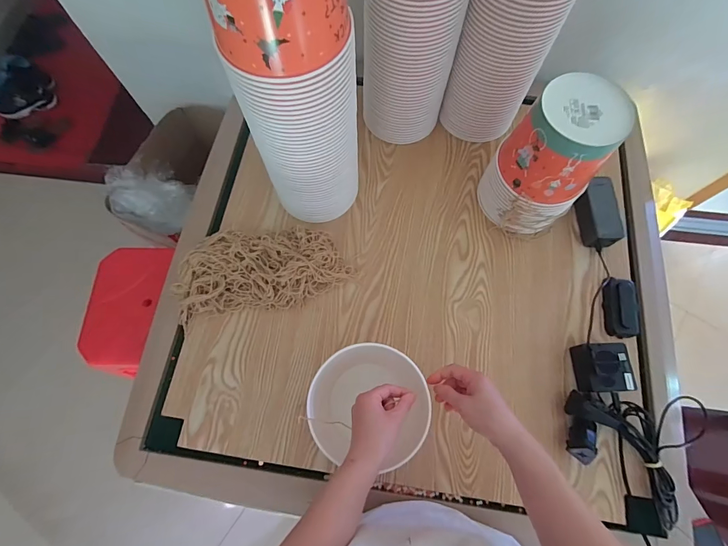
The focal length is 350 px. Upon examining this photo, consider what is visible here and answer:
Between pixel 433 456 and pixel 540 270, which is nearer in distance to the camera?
pixel 433 456

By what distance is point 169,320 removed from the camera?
0.638 metres

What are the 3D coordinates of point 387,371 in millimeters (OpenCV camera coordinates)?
(41, 172, 621)

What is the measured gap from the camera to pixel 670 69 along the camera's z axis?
3.861 ft

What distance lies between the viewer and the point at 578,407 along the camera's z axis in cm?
55.1

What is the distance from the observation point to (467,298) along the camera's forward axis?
2.155 ft

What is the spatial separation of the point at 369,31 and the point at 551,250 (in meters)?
0.513

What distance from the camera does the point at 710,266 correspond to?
1.575 metres

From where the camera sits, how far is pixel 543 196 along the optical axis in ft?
1.900

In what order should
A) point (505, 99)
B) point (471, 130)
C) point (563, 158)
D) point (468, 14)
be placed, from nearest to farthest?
point (563, 158) → point (468, 14) → point (505, 99) → point (471, 130)

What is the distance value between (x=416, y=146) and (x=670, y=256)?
5.193 feet

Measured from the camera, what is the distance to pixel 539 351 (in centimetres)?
62.6

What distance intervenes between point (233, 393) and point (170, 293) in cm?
22.0

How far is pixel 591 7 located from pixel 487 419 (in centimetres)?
155.9

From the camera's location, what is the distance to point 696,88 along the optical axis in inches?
43.82

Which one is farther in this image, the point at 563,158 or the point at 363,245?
the point at 363,245

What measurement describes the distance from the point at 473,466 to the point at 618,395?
270 mm

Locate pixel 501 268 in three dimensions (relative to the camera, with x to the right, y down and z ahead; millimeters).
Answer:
(262, -8, 675)

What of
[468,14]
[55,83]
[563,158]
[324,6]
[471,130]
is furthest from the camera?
[55,83]

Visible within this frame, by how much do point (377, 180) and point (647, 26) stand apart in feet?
3.952

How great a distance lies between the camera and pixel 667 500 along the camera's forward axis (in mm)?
534

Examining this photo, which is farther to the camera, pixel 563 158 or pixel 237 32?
pixel 563 158

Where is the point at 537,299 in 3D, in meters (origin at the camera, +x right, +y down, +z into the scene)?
(0.320, 0.050, 0.654)
